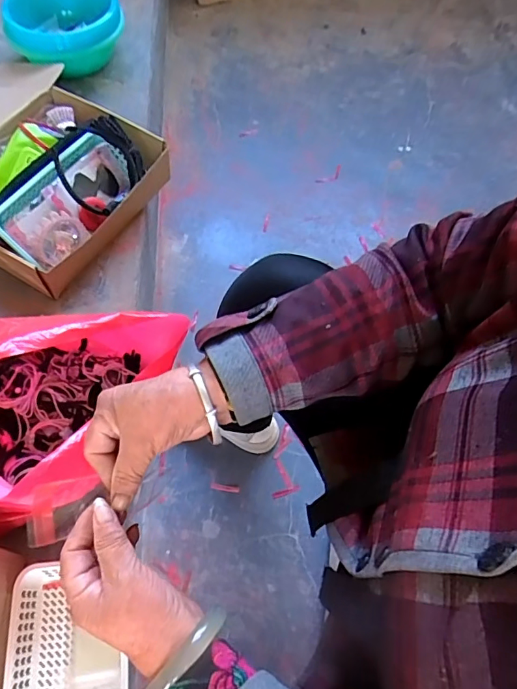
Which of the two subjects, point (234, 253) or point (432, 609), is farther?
point (234, 253)

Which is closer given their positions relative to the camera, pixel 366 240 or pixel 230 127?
pixel 366 240

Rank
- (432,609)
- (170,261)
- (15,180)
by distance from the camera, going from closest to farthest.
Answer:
1. (432,609)
2. (15,180)
3. (170,261)

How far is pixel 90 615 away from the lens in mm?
294

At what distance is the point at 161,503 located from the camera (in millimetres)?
779

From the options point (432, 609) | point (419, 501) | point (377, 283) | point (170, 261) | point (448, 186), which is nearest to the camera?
point (432, 609)

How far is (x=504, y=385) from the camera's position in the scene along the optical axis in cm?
26.9

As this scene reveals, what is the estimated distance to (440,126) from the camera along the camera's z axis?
4.294 ft

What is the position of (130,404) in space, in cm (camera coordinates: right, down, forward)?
(-9.2, 4.3, 33.0)

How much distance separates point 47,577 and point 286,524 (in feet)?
1.28

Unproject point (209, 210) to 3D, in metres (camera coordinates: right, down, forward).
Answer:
(-0.119, -0.313, 1.124)

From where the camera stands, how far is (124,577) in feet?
0.96

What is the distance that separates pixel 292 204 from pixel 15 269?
66.5 centimetres

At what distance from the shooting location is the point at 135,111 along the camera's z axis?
1.09 meters

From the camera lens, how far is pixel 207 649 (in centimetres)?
28.7

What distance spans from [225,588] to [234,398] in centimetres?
53.2

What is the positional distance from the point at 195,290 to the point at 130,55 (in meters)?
0.59

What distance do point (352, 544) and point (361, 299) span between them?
18.7 cm

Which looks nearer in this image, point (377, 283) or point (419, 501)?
point (419, 501)

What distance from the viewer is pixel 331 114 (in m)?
1.34

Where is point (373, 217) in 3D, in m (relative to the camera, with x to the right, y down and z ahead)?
(0.265, -0.295, 1.156)

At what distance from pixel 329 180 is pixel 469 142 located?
38.5cm

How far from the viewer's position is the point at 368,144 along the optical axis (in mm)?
1261
